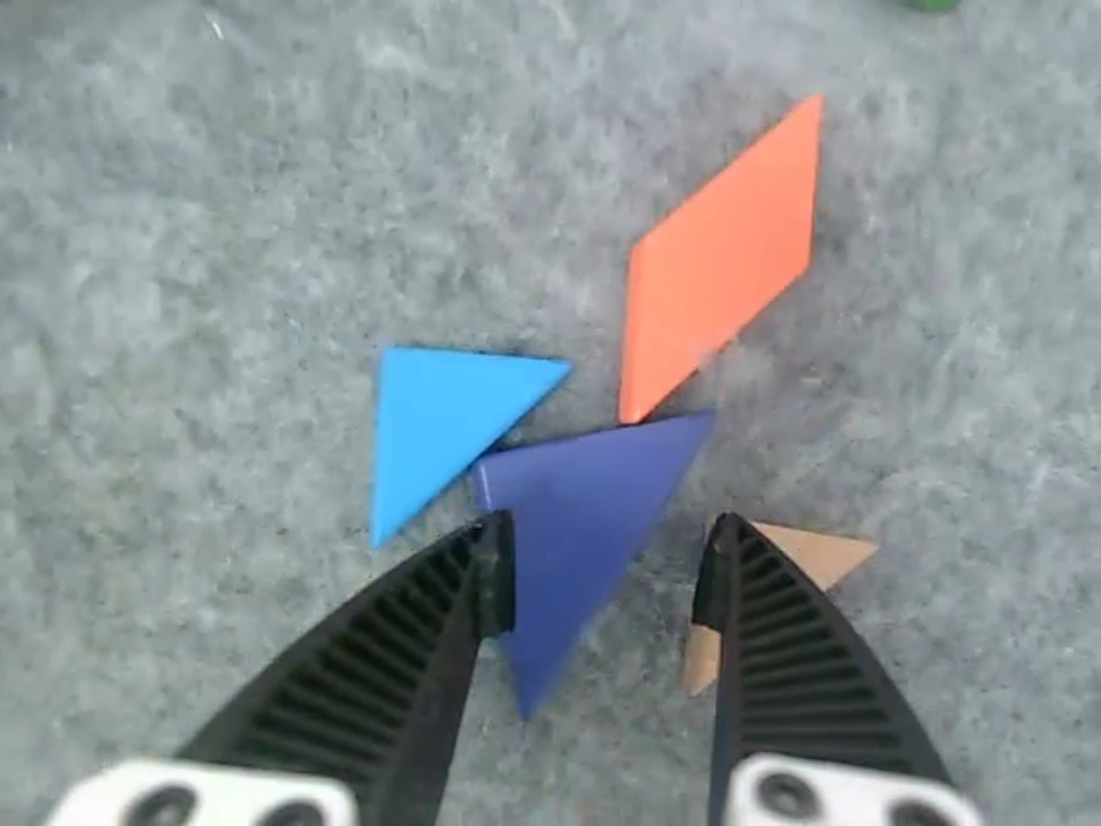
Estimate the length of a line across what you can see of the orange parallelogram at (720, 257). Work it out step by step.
Real size ≈ 2.6 cm
Edge pixels: (676, 208), (764, 307)
Apparent size = √((764 - 676)² + (307 - 208)²) = 132 px
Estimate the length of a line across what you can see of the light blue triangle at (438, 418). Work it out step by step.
Real size ≈ 2.5 cm
Edge pixels: (382, 354), (475, 460)
Apparent size = √((475 - 382)² + (460 - 354)²) = 141 px
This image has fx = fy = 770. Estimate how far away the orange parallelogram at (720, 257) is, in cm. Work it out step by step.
Distance from the camera = focal length · real size / apparent size = 770 · 2.6 / 132 = 15.2 cm
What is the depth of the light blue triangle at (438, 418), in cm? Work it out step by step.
Distance from the camera = focal length · real size / apparent size = 770 · 2.5 / 141 = 13.7 cm
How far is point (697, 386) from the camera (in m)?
0.157
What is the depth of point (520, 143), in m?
0.148
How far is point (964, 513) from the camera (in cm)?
17.2
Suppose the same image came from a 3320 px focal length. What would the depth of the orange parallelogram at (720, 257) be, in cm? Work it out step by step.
Distance from the camera = focal length · real size / apparent size = 3320 · 2.6 / 132 = 65.4 cm
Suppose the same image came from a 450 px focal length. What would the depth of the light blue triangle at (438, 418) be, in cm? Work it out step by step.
Distance from the camera = focal length · real size / apparent size = 450 · 2.5 / 141 = 8.0 cm
